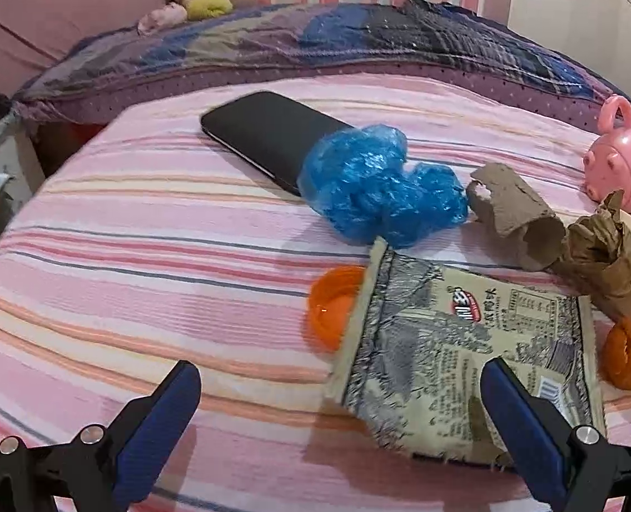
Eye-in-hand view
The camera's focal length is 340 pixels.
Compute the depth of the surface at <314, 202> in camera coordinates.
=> ~17.4 centimetres
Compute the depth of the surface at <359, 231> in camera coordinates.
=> ~17.5 centimetres
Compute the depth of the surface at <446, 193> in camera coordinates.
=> ~18.0 centimetres
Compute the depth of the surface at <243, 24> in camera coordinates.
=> ~87.3 centimetres
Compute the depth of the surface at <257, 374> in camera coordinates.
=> ~13.5 centimetres
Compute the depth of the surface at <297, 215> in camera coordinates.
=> ~20.8 centimetres
